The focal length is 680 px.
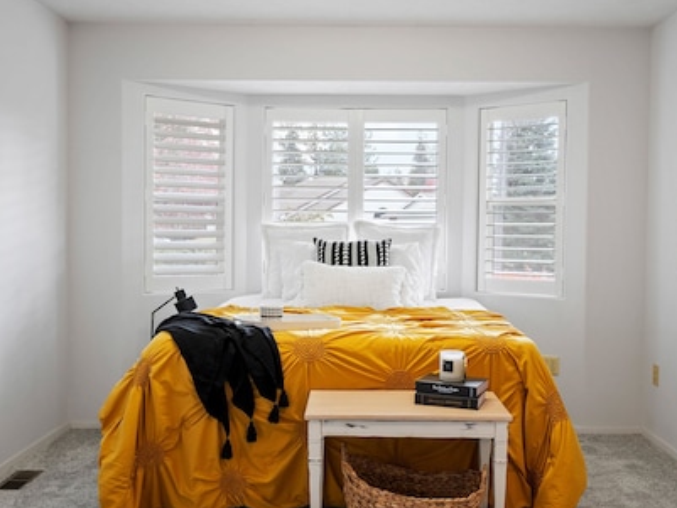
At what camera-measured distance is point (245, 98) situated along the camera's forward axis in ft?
14.8

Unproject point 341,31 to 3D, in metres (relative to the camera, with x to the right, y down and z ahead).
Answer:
(0.02, -1.33, 4.08)

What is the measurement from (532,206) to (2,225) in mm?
2996

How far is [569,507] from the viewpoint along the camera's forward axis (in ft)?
8.12

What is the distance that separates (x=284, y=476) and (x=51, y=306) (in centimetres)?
197

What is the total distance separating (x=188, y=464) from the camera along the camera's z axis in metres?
2.62

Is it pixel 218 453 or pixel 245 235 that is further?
pixel 245 235

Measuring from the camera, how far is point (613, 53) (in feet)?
13.2

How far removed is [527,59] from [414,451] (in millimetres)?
2494

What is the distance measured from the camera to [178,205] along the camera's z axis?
14.1 feet

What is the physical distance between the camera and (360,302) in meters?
3.65

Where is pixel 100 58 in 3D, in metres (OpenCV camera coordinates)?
(-1.41, -1.16, 4.09)

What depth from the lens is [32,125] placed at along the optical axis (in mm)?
3648

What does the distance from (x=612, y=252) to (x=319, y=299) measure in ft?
5.85

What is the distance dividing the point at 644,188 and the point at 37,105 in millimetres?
3471

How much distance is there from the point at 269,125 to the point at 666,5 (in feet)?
8.03

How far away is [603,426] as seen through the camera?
4070mm

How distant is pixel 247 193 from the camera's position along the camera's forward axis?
4533mm

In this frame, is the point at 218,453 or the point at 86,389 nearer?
the point at 218,453

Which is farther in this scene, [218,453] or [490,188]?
[490,188]

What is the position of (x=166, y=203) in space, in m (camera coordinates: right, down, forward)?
(-1.07, -0.32, 4.27)
